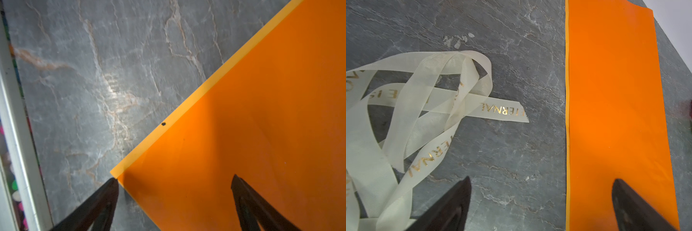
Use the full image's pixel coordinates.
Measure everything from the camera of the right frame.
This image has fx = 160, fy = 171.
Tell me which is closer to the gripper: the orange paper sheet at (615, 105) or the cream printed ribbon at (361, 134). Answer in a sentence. Comparing the orange paper sheet at (615, 105) with the cream printed ribbon at (361, 134), the fingertips are nearer to the cream printed ribbon.
